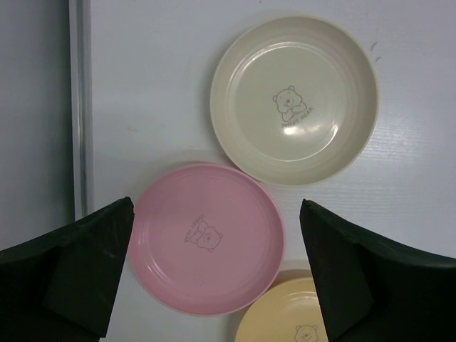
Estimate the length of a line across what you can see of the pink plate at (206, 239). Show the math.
True size ≈ 19.8 cm
Edge pixels: (196, 314), (219, 165)
Size in the image = √((219 - 196)² + (314 - 165)²) = 151 px
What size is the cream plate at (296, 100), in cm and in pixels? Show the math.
True size ≈ 20.3 cm
Edge pixels: (294, 17), (294, 185)
Size in the image = 185 - 17 = 168 px
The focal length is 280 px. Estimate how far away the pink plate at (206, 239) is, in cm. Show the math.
Depth = focal length · true size / size in the image = 280 · 19.8 / 151 = 36.7 cm
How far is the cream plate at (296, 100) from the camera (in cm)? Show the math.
Depth = focal length · true size / size in the image = 280 · 20.3 / 168 = 33.8 cm
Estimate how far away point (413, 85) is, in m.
0.348
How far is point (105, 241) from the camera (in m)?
0.113
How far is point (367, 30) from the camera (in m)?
0.340
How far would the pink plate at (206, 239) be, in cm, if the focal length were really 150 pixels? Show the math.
Depth = focal length · true size / size in the image = 150 · 19.8 / 151 = 19.7 cm
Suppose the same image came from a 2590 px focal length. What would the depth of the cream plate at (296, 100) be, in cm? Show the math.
Depth = focal length · true size / size in the image = 2590 · 20.3 / 168 = 313.0 cm
